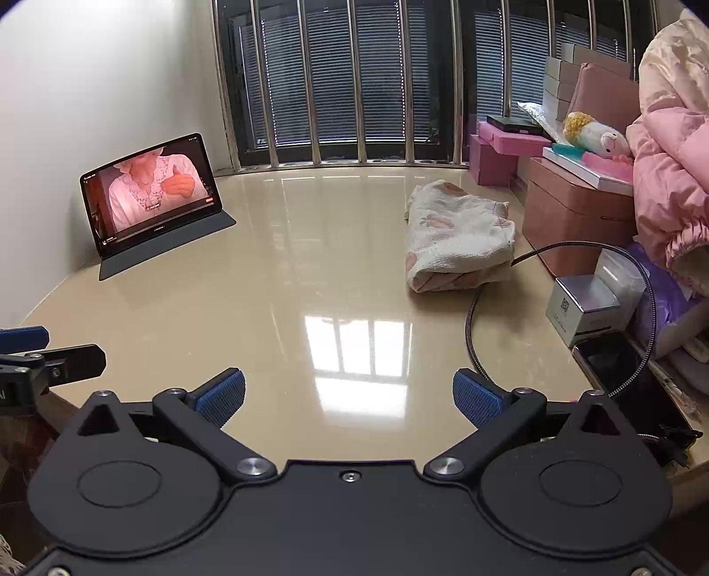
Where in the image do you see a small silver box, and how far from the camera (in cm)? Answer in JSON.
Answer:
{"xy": [584, 310], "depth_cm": 25.1}

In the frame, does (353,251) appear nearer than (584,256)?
No

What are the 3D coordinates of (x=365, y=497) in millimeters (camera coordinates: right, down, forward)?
(3, 35, 49)

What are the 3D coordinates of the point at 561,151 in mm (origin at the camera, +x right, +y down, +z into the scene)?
(295, -201, 365)

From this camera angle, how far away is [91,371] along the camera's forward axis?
13.7 centimetres

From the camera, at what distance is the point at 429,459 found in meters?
0.213

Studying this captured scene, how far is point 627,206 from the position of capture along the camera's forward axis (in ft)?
0.886

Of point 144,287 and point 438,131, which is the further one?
point 438,131

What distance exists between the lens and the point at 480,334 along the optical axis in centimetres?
31.1

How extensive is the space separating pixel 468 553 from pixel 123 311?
0.487 meters

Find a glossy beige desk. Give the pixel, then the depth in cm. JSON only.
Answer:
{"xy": [309, 275], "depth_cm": 42.0}

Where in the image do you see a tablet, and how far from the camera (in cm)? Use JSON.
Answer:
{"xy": [150, 195], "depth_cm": 56.3}

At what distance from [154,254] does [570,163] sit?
668 mm

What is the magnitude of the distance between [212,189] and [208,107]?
0.444 metres

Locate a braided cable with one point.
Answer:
[468,331]

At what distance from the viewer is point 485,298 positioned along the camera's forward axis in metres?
0.353

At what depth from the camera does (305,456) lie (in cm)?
22.3

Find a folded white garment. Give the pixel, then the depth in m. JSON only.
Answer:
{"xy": [456, 239], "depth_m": 0.368}

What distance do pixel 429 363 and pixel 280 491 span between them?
0.834ft

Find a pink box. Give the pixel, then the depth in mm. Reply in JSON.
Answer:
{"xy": [571, 212], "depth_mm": 311}

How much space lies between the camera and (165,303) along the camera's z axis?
397 millimetres

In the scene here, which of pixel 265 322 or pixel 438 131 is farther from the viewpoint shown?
pixel 438 131

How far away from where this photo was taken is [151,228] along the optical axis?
574 mm
